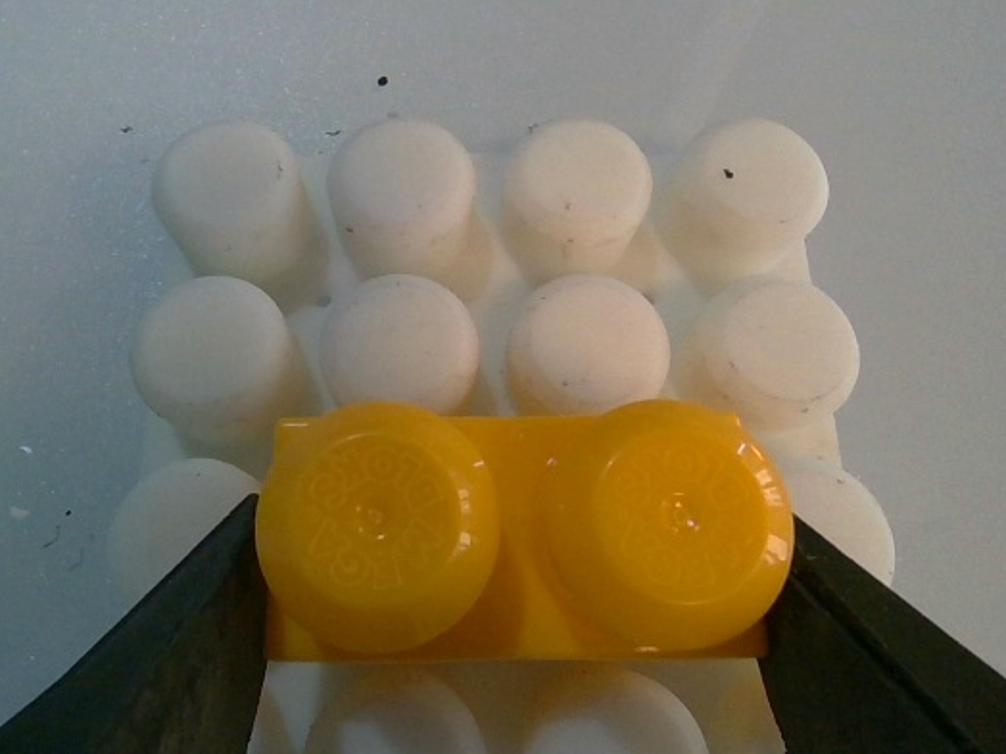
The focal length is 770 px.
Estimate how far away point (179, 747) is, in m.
0.071
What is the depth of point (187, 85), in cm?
16.3
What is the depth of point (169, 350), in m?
0.120
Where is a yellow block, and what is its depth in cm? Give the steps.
Pixel: (622, 534)
Opposite edges: (258, 533), (791, 529)
Span in the image = sqrt((791 - 258)^2 + (533 - 529)^2) = 533 px
Actual span: about 5.5 cm
Distance = focal length * actual span / span in the image = 770 * 5.5 / 533 = 7.9 cm
